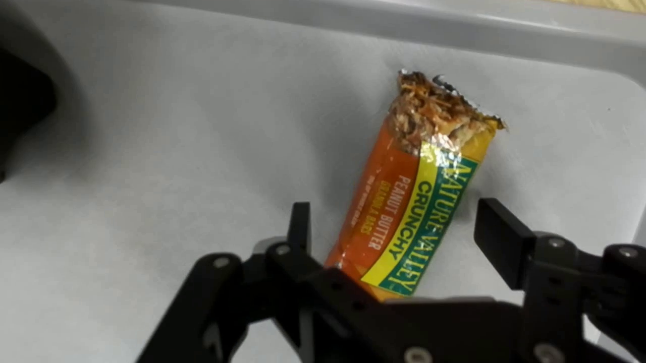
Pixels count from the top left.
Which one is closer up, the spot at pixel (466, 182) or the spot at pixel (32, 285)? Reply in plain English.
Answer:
Of the spot at pixel (466, 182) and the spot at pixel (32, 285), the one in front from the camera's view is the spot at pixel (466, 182).
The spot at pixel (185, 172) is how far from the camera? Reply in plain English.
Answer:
Seen from the camera, the spot at pixel (185, 172) lies at a depth of 7.2 inches.
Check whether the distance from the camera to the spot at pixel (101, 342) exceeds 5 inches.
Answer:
yes
